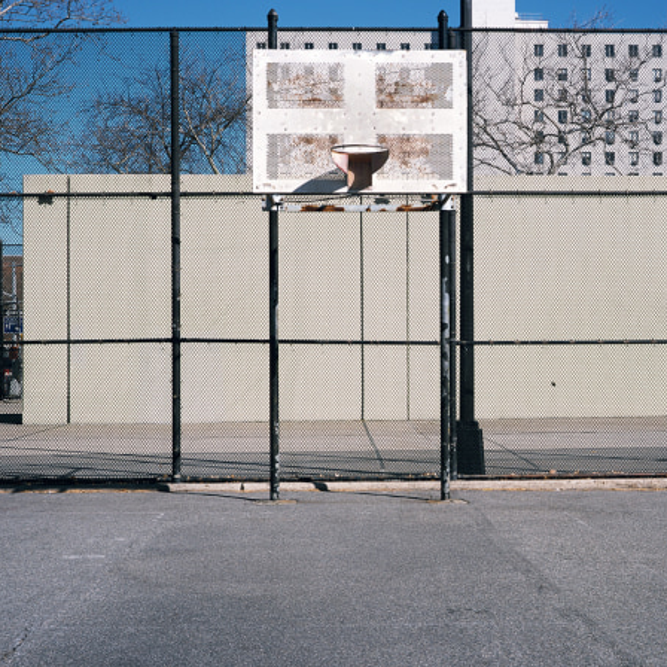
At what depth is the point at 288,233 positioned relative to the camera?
18105mm

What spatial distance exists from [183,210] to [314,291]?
3065 millimetres

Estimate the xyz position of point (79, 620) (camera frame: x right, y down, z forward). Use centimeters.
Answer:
(-145, 164, 519)

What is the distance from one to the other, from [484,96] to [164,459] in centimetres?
2474

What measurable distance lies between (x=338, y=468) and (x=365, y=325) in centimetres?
739

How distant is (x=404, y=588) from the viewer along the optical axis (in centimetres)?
575

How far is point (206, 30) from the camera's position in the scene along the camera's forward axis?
949cm

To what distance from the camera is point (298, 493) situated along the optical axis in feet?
31.4

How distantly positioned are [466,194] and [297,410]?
31.2 ft

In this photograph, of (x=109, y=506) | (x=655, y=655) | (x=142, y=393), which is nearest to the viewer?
(x=655, y=655)

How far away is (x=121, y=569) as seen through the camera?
6.40 m

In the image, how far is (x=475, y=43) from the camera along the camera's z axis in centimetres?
3848

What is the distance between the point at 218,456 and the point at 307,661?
8109mm

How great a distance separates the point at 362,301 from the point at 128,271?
4686 millimetres

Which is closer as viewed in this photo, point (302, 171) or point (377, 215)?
point (302, 171)

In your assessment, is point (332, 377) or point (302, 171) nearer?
point (302, 171)

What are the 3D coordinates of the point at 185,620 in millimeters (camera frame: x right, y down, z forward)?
(-847, 1645, 5178)

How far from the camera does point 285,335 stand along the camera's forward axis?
18248mm

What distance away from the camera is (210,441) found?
14.6 m

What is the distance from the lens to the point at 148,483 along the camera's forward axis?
1015 centimetres

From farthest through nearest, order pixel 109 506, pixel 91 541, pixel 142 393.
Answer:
1. pixel 142 393
2. pixel 109 506
3. pixel 91 541

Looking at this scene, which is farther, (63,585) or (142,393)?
(142,393)

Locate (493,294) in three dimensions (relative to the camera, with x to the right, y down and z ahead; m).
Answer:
(3.32, -0.82, 18.38)
